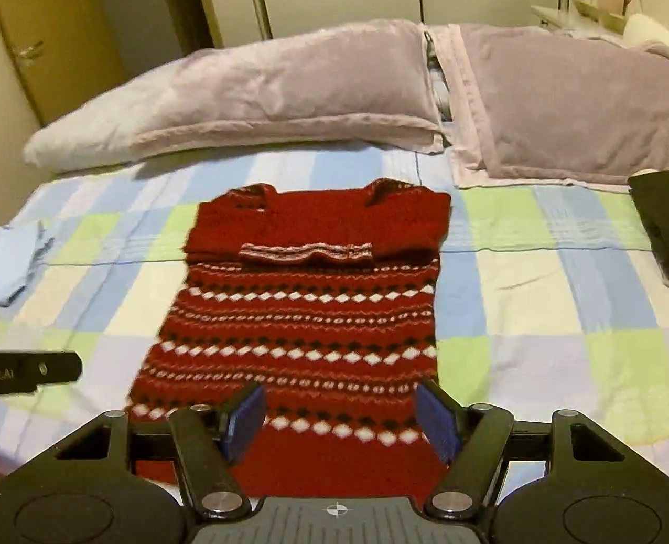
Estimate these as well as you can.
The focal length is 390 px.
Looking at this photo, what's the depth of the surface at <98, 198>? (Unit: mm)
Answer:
Roughly 874 mm.
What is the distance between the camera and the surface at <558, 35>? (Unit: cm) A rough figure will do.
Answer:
Somewhere near 71 cm.
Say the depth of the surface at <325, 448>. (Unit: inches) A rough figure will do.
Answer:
It's roughly 15 in from the lens.
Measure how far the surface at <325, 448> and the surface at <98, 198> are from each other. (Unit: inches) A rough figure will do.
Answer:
I'd say 34 in.
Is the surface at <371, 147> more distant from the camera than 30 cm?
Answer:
Yes.
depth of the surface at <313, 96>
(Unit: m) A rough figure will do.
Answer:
I'd say 0.78 m.
